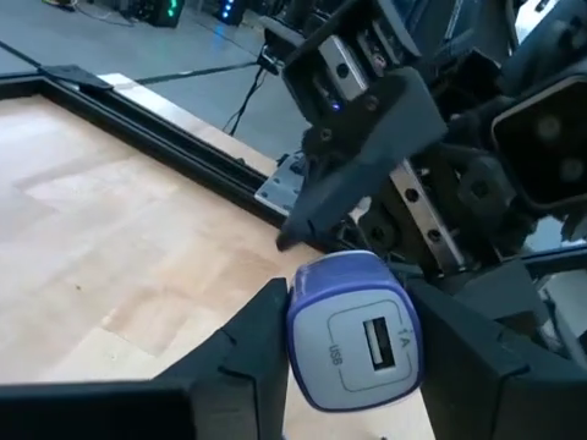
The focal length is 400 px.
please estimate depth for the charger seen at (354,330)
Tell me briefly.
Somewhere near 3 inches.
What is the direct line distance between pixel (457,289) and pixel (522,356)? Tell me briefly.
Estimated: 3 inches.
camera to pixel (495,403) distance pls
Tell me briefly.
Roughly 2 inches from the viewpoint.
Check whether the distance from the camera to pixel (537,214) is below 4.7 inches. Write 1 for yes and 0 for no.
0
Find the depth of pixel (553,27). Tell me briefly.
I'd estimate 7 inches.
